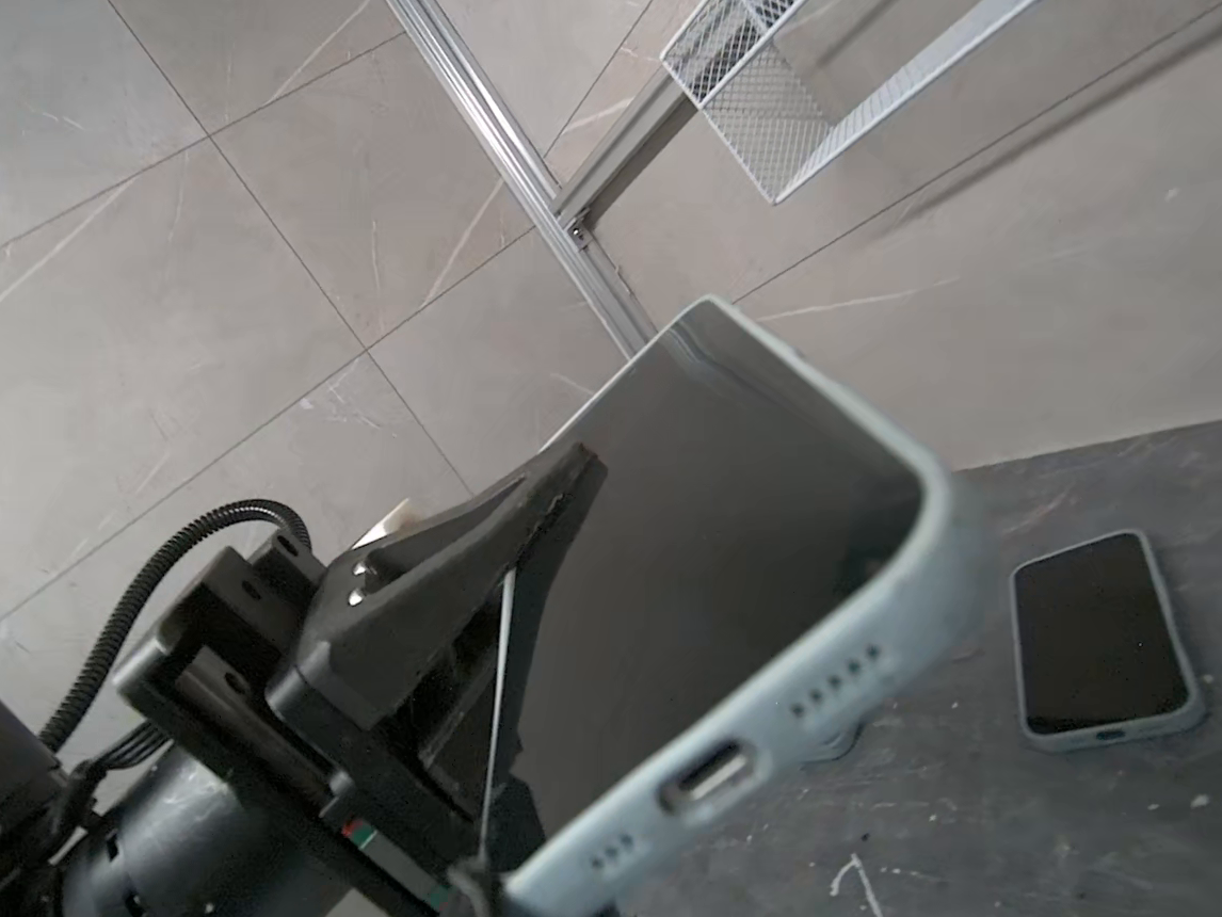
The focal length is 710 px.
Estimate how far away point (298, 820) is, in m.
0.15
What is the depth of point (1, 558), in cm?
61.8
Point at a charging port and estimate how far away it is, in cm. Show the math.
Position in the image: (728, 765)
Opposite edges: (668, 810), (749, 752)
Size in pixels = sqrt((749 - 668)^2 + (810 - 752)^2) = 100 px
Physical size: about 1.1 cm
Distance = focal length * physical size / size in pixels = 710 * 1.1 / 100 = 7.8 cm
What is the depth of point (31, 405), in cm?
64.2
